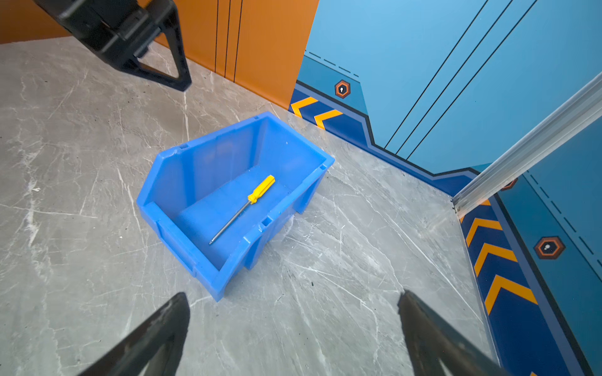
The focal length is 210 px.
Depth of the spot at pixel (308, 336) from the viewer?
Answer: It's 27.1 cm away.
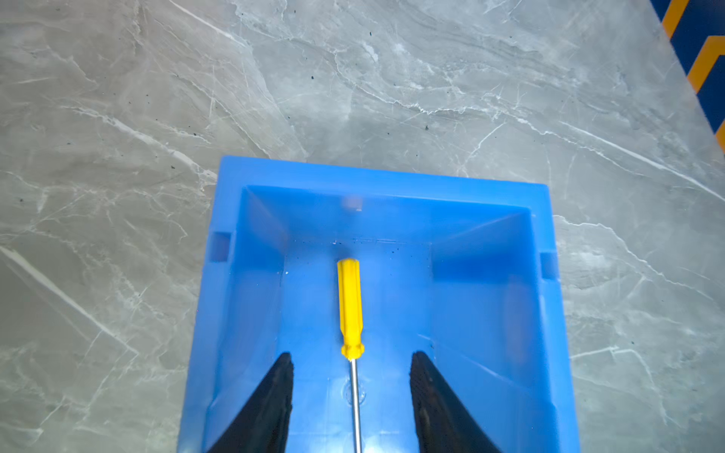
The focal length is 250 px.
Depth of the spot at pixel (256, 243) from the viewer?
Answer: It's 13.4 cm away.
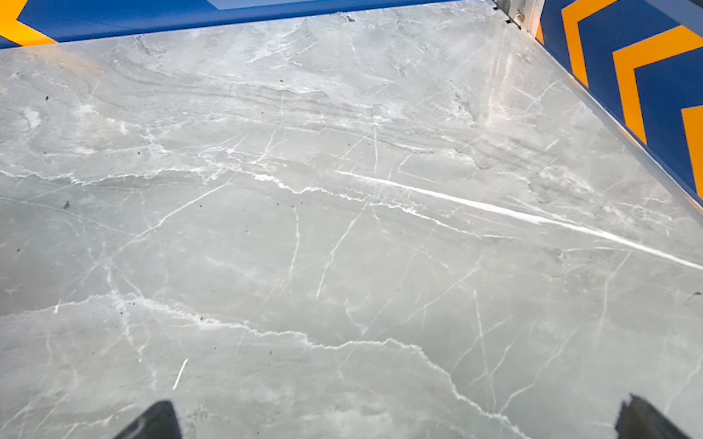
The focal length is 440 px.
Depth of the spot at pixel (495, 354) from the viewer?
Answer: It's 19.4 cm away.
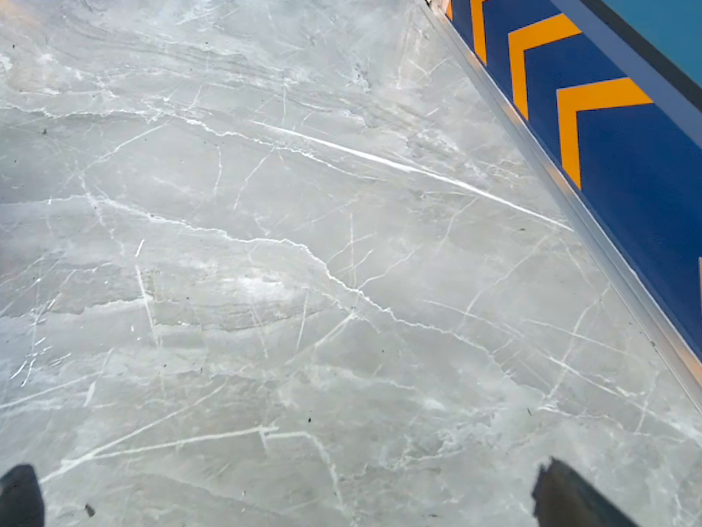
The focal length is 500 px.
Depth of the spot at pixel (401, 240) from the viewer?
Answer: It's 31.7 cm away.
